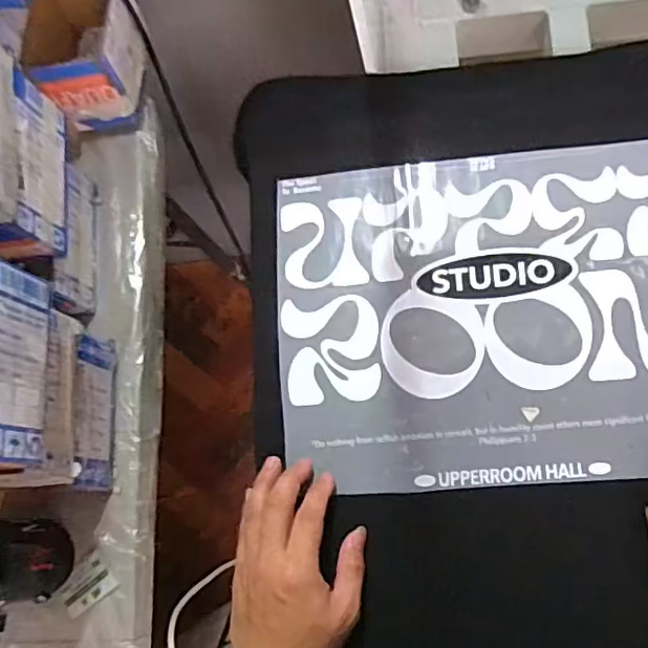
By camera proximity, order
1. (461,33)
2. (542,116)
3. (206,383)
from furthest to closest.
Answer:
(206,383) → (461,33) → (542,116)

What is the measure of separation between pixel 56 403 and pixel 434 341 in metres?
0.330

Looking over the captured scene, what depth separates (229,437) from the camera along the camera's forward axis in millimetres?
1614

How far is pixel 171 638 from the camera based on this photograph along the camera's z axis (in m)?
0.688

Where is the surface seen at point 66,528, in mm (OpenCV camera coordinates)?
(-263, 219, 653)

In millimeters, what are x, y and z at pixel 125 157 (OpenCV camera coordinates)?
(-214, -176, 768)

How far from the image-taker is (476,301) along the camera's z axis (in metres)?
0.492

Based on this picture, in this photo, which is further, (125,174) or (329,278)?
(125,174)

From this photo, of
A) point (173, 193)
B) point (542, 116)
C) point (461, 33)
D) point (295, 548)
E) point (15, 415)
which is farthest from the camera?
point (173, 193)

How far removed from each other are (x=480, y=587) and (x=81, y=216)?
0.564m

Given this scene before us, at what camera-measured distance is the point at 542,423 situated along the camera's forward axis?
45.1 cm

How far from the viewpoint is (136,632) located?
62.1 centimetres

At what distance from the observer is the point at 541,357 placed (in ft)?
1.538

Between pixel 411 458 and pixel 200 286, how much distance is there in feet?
3.789

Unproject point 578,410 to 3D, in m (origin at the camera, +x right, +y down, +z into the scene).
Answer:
(0.198, 0.068, 0.447)

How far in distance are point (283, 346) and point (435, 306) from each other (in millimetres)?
129

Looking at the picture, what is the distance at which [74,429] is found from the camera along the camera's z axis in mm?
595

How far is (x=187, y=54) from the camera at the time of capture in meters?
1.006

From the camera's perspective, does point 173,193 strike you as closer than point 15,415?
No

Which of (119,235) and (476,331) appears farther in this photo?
(119,235)

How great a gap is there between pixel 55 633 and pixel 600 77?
76.2 cm

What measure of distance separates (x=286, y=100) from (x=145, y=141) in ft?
0.799

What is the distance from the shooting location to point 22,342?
1.634 ft
